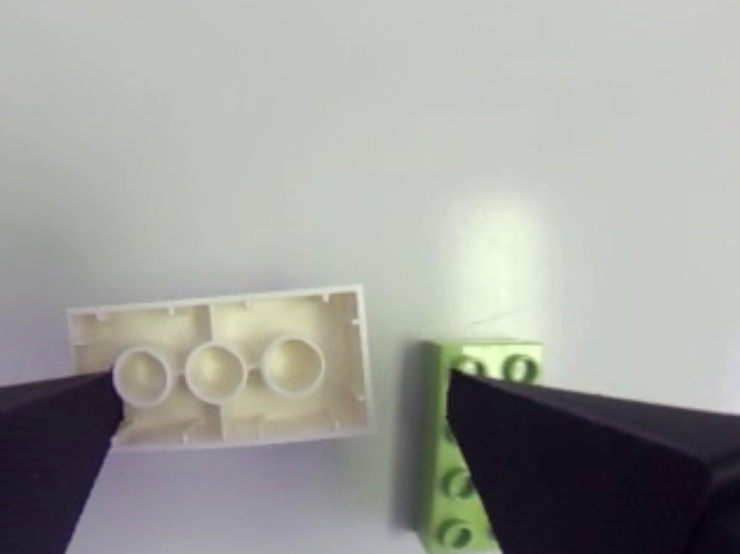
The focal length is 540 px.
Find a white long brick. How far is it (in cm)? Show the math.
Position in the image: (224, 369)
Edges: (215, 299), (227, 444)
Apparent span = √((227 − 215)² + (444 − 299)²) = 145 px
Physical span ≈ 3.2 cm
Distance from the camera = focal length × physical span / apparent span = 540 × 3.2 / 145 = 11.9 cm
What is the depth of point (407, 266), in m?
0.158
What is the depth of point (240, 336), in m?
0.112
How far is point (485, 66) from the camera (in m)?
0.164
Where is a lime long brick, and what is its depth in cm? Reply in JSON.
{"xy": [447, 505], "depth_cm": 13.2}
